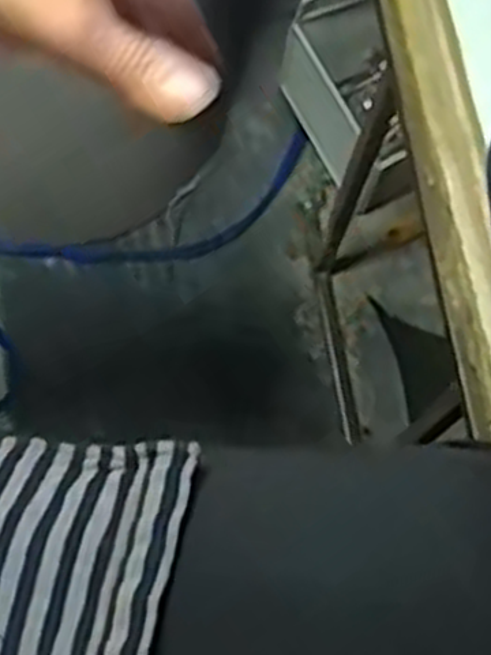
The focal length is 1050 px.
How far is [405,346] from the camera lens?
928mm

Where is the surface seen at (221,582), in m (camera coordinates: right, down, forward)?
(-0.009, 0.098, 0.401)

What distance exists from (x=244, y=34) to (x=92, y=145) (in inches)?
10.35

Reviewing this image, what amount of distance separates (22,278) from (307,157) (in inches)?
11.28

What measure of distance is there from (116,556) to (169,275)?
0.580 metres

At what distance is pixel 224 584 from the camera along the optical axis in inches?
15.77

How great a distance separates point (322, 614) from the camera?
0.391m

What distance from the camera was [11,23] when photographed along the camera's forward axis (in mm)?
320

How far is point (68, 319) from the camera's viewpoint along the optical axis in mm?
949

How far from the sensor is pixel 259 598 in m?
0.398

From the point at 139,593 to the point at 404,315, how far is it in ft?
1.956

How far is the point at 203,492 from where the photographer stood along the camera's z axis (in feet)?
1.354

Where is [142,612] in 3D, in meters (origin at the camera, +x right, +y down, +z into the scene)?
(-0.037, 0.103, 0.377)

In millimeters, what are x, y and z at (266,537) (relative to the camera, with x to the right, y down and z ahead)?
(8, 81, 405)

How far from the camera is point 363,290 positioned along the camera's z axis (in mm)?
947

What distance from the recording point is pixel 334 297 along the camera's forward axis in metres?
0.942

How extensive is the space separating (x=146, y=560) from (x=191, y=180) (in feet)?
2.042
